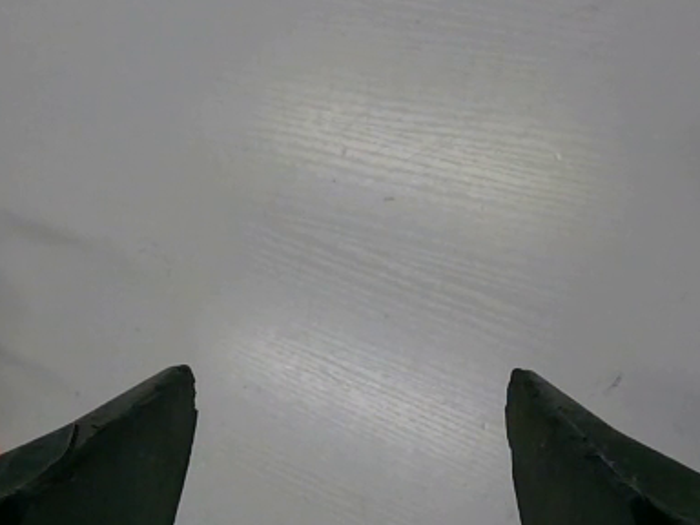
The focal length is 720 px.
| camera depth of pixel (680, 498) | 78 mm |
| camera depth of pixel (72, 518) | 91 mm |
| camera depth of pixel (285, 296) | 380 mm |
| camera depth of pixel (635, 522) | 72 mm |
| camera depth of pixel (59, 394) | 469 mm |
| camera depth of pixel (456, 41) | 330 mm |
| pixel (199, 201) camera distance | 406 mm |
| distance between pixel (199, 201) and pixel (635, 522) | 358 mm |
